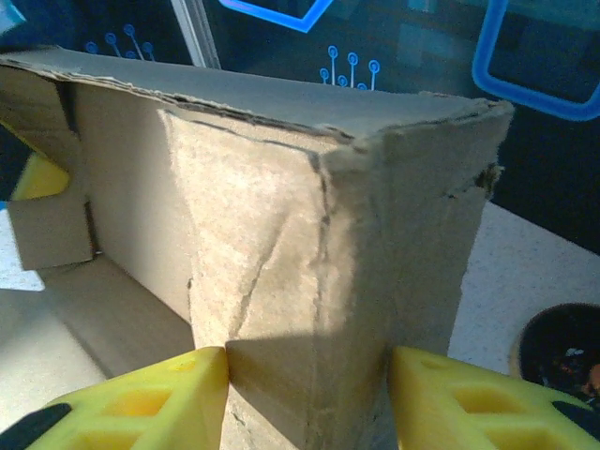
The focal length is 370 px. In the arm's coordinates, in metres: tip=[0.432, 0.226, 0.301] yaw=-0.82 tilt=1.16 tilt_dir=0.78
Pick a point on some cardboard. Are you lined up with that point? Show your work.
Cardboard: at (301, 217)
Spot straight below the gripper: (306, 365)
Error right in the picture ≈ 0.002 m
Error up in the picture ≈ 0.011 m
Picture right, in the arm's axes = (cos(yaw), sin(yaw)) = (cos(-0.82), sin(-0.82)) = (0.682, -0.731)
Picture up, in the arm's axes = (-sin(yaw), cos(yaw)) = (0.731, 0.682)
Move = error right * picture right + error up * picture up = 0.002 * (0.682, -0.731) + 0.011 * (0.731, 0.682) = (0.009, 0.006) m
Target = tip + move = (0.432, 0.226) + (0.009, 0.006) = (0.441, 0.232) m
Length of the move = sqrt(0.009^2 + 0.006^2) = 0.011 m
Lined up (within 0.02 m)? 0.011 < 0.02, so yes
